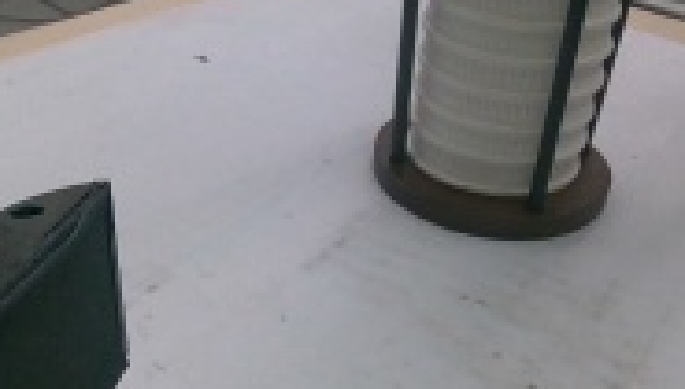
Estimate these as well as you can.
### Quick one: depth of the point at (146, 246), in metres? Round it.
Maybe 0.31 m.

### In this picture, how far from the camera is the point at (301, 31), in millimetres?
About 520 mm.

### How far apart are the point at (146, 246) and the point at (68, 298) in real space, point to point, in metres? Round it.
Around 0.24 m, point to point.

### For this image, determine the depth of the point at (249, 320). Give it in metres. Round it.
It's roughly 0.28 m from the lens.

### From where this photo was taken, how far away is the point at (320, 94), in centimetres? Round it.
Estimated at 44 cm.

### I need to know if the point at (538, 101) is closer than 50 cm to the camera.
yep

